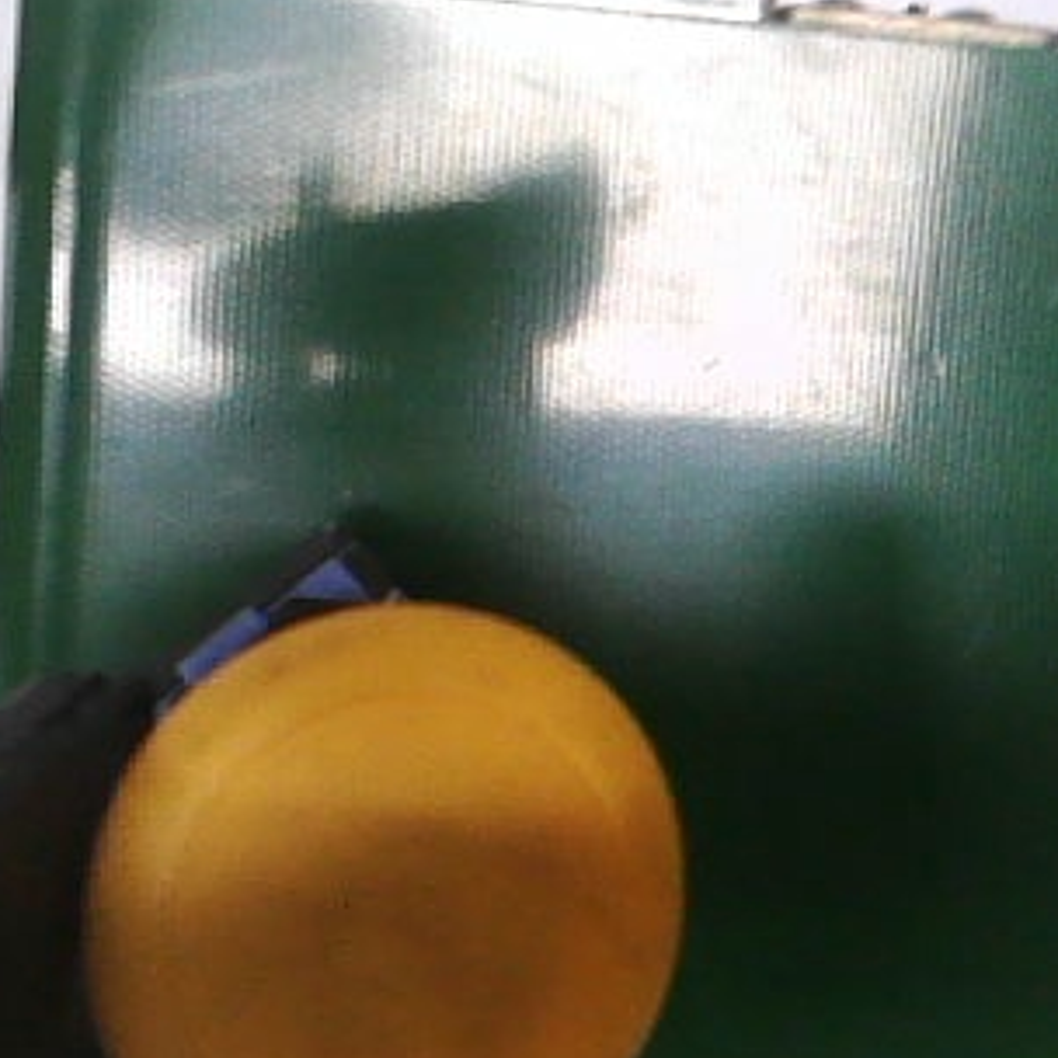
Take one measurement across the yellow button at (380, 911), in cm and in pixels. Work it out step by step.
Actual span ≈ 3.5 cm
Endpoints: (92, 911), (680, 911)
Apparent span = 680 − 92 = 588 px
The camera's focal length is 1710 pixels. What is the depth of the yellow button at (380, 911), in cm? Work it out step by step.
Distance = focal length × actual span / apparent span = 1710 × 3.5 / 588 = 10.2 cm
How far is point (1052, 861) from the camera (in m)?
0.198
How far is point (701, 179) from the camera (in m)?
0.188
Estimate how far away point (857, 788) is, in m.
0.194
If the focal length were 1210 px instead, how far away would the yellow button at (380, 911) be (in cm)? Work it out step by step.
Distance = focal length × actual span / apparent span = 1210 × 3.5 / 588 = 7.2 cm
